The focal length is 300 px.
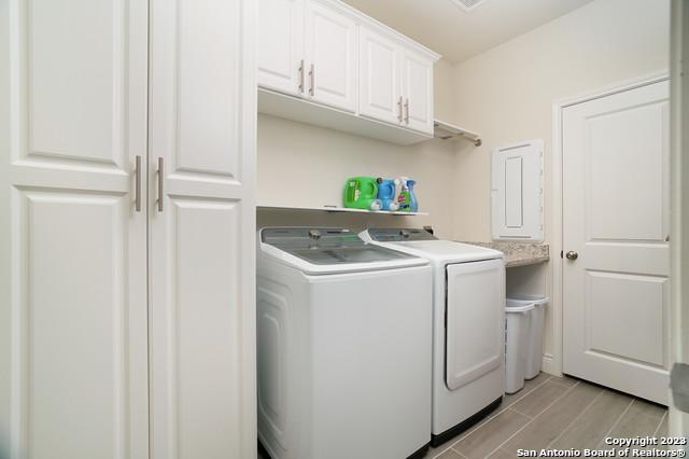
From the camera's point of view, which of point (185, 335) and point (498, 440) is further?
point (498, 440)

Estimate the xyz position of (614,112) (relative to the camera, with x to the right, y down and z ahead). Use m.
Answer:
(1.96, -0.85, 2.15)

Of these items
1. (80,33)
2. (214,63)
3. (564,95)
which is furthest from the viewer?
(564,95)

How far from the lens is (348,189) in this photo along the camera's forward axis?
225cm

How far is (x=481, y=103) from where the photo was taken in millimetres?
2945

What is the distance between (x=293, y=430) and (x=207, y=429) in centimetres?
35

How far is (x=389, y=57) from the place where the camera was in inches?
81.7

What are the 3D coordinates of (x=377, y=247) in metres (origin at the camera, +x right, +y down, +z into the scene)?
(0.21, 0.11, 1.88)

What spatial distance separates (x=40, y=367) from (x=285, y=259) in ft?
2.75

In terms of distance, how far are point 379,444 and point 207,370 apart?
2.73 ft

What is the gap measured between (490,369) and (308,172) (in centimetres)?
174

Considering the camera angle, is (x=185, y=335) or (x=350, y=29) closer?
(x=185, y=335)

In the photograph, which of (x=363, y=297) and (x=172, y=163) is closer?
(x=172, y=163)

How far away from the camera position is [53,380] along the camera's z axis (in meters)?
0.87

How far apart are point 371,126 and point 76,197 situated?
1.74 m

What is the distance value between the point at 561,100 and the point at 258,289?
8.95 ft

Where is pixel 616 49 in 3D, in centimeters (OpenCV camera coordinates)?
(197, -131, 214)

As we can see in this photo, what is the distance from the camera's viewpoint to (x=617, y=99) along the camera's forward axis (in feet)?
6.98

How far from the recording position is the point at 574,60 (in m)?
2.35

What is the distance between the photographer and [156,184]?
1.04 m

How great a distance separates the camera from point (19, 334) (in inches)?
32.7

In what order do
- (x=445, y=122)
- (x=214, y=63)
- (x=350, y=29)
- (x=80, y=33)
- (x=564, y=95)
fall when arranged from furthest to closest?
(x=445, y=122) > (x=564, y=95) > (x=350, y=29) > (x=214, y=63) > (x=80, y=33)

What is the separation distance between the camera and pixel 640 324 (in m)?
2.05
